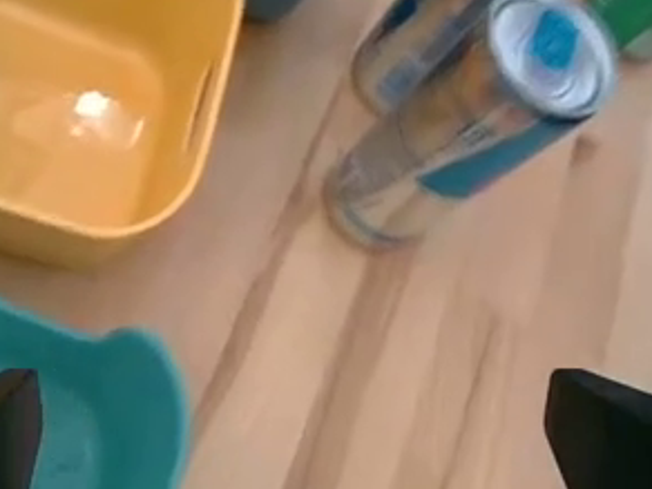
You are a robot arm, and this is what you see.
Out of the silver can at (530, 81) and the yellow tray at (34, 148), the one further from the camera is the yellow tray.
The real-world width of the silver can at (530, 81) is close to 4.7 centimetres.
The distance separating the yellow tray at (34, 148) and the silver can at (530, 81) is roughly 20.6 centimetres.
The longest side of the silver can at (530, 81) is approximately 13.7 centimetres.
